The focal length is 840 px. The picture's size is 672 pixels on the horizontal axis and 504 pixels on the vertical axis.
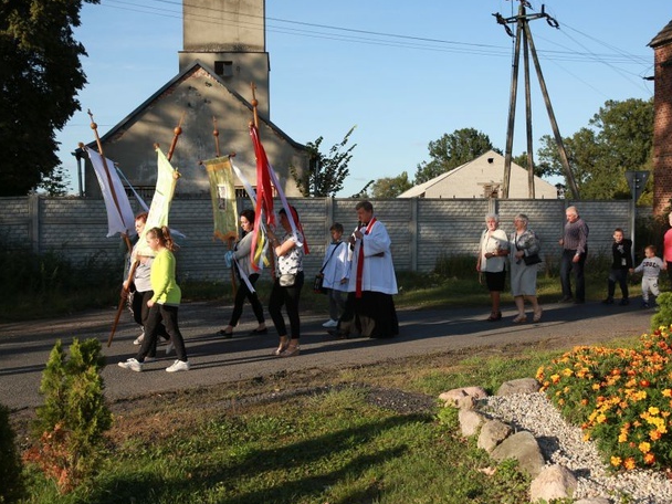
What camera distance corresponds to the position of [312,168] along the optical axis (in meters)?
34.1

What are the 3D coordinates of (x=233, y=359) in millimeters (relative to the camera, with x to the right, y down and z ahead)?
(-1241, 1309, 10275)

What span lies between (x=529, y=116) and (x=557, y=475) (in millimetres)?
25901

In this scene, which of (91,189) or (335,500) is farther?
(91,189)

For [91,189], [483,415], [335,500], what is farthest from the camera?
[91,189]

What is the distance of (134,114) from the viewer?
33771 millimetres

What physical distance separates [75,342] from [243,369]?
177 inches

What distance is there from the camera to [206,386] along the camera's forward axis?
844cm

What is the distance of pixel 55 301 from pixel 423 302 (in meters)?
7.05

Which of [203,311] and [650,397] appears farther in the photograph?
[203,311]

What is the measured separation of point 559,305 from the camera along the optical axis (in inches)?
639

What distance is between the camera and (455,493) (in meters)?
4.98

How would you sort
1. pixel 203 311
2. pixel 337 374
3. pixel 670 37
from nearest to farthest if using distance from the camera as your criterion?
pixel 337 374
pixel 203 311
pixel 670 37

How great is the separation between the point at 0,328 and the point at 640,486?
1137 cm

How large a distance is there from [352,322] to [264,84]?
30.6 meters

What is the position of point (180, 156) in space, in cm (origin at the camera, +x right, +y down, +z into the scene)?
(-620, -382, 3377)

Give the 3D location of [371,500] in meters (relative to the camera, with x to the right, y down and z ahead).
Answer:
(0.21, 1.46, 4.98)

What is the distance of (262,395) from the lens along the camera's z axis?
7766mm

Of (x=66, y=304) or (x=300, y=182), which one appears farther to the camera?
(x=300, y=182)

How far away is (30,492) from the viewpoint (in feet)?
16.4

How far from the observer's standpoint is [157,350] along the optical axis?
429 inches

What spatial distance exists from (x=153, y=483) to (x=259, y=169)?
6042 millimetres

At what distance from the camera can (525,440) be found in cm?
539
